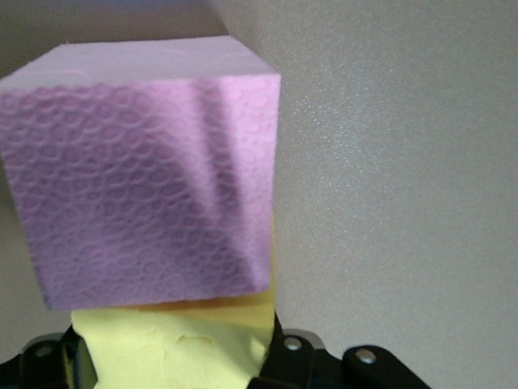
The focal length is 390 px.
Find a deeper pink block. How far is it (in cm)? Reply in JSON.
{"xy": [136, 145], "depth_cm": 8.4}
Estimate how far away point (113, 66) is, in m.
0.10
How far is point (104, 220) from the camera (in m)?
0.09
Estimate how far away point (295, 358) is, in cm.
10.7
